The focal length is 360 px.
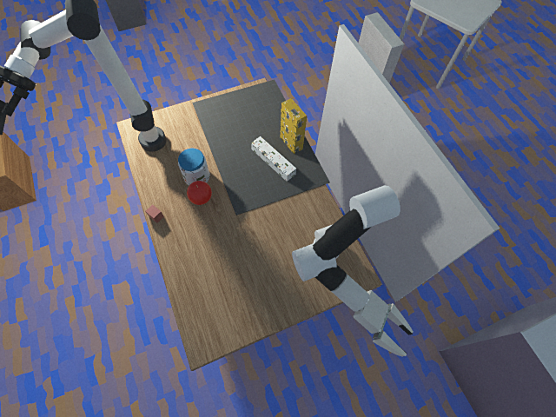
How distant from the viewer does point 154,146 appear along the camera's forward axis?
4.222ft

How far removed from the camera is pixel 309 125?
2.380 meters

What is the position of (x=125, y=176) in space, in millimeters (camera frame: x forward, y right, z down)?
(2178, -913, -190)

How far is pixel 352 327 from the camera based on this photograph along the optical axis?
5.944 ft

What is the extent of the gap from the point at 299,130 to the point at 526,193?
1.723m

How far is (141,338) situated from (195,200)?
3.201 feet

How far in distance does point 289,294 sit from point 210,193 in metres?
0.413

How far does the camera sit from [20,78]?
3.271 ft

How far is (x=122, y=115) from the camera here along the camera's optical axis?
2.386 metres

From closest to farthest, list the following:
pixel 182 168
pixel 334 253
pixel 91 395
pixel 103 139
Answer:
pixel 334 253 < pixel 182 168 < pixel 91 395 < pixel 103 139

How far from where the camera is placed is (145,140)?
1290 mm

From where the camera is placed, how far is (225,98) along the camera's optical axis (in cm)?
143.1

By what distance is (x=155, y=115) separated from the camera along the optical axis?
4.557 feet

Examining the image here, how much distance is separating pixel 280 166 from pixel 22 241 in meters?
1.615

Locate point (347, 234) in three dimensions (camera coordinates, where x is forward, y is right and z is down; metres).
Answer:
(0.729, 0.140, 0.051)

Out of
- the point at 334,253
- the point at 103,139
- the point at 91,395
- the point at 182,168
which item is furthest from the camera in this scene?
the point at 103,139

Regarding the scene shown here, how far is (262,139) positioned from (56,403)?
1.506 meters

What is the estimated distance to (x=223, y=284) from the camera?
1101mm

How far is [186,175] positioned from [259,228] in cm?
29.5

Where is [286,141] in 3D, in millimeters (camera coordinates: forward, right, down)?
(1318, 30, -244)

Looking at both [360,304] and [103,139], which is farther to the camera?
[103,139]

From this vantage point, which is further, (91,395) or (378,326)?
(91,395)

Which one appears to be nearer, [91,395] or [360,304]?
[360,304]
